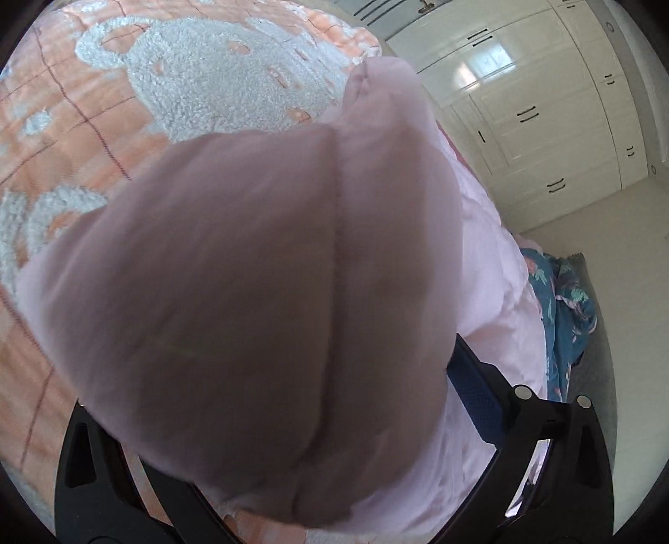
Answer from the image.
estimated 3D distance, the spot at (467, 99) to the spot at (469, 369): 2480 millimeters
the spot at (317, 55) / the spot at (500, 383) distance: 371 millimeters
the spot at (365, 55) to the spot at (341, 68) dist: 74 millimeters
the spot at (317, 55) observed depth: 251 millimeters
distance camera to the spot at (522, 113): 1526 millimeters
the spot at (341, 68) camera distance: 295 millimeters
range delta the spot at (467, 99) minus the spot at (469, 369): 1614 millimeters
